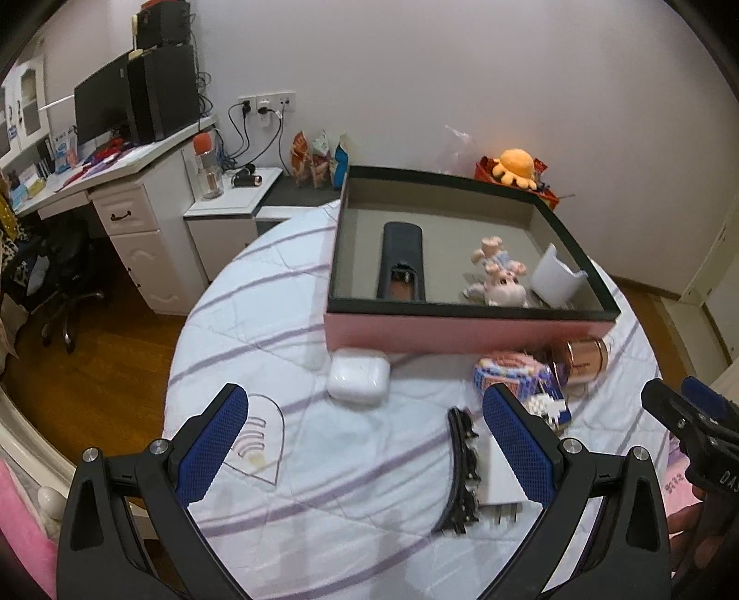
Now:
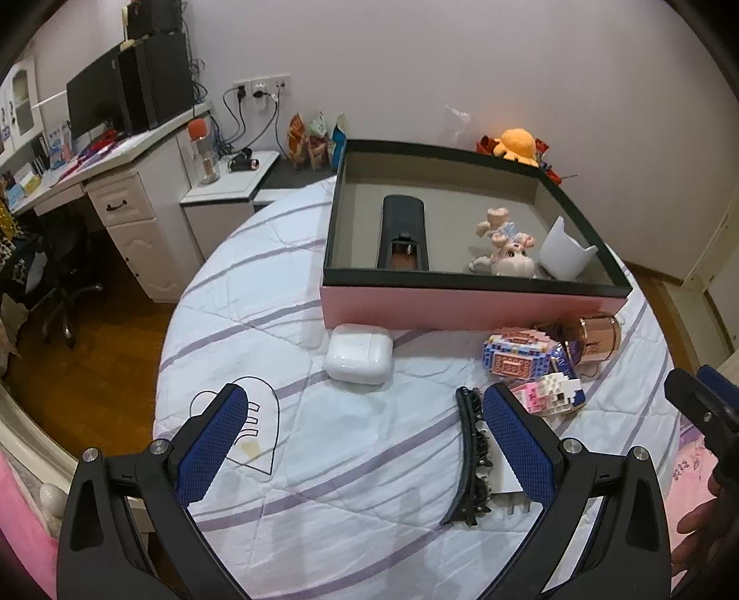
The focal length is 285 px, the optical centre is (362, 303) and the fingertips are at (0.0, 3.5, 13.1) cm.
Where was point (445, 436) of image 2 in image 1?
[437, 452]
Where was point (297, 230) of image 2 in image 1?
[301, 254]
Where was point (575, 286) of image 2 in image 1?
[563, 313]
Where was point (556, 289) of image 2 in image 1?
[546, 316]
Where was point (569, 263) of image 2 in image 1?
[560, 289]
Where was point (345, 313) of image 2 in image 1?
[346, 337]
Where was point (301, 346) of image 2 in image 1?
[304, 367]
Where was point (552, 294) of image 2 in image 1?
[541, 321]
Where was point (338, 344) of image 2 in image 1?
[339, 366]
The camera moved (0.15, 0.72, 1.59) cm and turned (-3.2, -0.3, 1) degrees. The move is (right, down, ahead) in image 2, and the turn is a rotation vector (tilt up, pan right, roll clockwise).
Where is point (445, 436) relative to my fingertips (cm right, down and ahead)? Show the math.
Same point in image 1: (437, 452)
Lens distortion: too large to triangulate
Depth ~ 16.2 cm
Right of the camera ~ 5.2 cm
Down from the camera ~ 8.4 cm
From the fingertips = (right, down, depth) - fingertips = (5.2, 8.4, 16.2) - (0.0, 3.5, 13.1) = (5.2, 4.9, 3.1) cm
Between the fingers? no
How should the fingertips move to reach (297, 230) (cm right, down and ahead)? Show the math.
Same point in image 1: (301, 254)
Lens distortion: small
Without the rotation = (301, 254) rotated by (3.2, 0.3, -1) degrees = (301, 239)
Shift in y = 239 - 230 = 9 px, too small to triangulate
Depth ~ 28.1 cm
Right of the camera ~ -6.7 cm
Down from the camera ~ -7.6 cm
From the fingertips = (right, down, depth) - fingertips = (-6.7, -7.6, 28.1) - (0.0, 3.5, 13.1) = (-6.7, -11.1, 15.0) cm
Between the fingers? no
